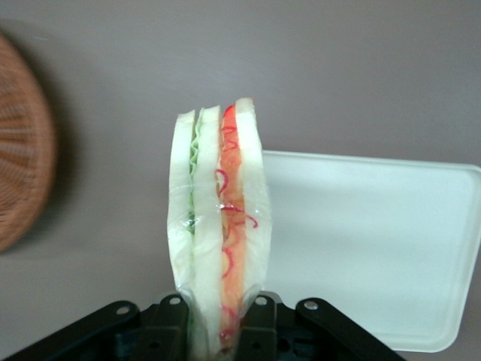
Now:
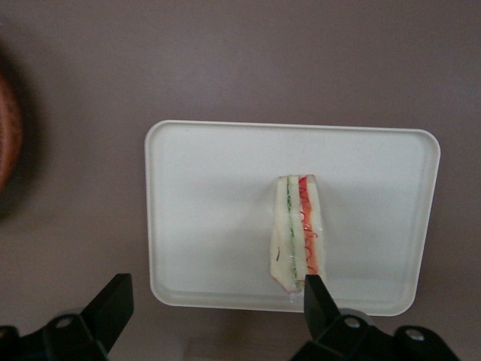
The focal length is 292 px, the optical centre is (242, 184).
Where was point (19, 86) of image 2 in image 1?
[57, 105]
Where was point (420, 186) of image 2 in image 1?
[467, 222]
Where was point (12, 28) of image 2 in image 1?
[55, 44]
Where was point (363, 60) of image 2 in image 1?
[419, 95]
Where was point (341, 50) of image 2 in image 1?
[398, 84]
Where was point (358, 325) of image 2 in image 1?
on the gripper
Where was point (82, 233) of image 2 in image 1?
[113, 260]
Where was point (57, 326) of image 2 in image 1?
on the gripper
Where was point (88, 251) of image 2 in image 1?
[118, 279]
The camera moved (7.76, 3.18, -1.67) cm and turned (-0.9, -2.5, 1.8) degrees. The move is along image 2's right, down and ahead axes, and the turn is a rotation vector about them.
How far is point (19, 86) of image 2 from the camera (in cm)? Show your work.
Same point in image 1: (57, 105)
Lens distortion: small
With the camera's turn undone = (57, 105) rotated by (0.9, 2.5, -1.8) degrees = (71, 108)
Parallax in x = 71 - 19 = 52 px
Pixels from centre = 71 - 242 = -171 px
Depth = (focal length * move right - pixels from centre * move ahead) / parallax = (292 * 7.76 - (-171) * (-1.67)) / 52 = (2265.92 - 285.57) / 52 = 1980.35 / 52 = 38.1 cm
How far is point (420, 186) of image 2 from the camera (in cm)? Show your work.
Same point in image 1: (467, 222)
Lens distortion: small
With the camera's turn undone = (467, 222) rotated by (0.9, 2.5, -1.8) degrees = (489, 211)
Parallax in x = 489 - 420 = 69 px
Pixels from centre = 489 - 242 = 247 px
Depth = (focal length * move right - pixels from centre * move ahead) / parallax = (292 * 7.76 - 247 * (-1.67)) / 69 = (2265.92 - (-412.49)) / 69 = 2678.41 / 69 = 38.8 cm
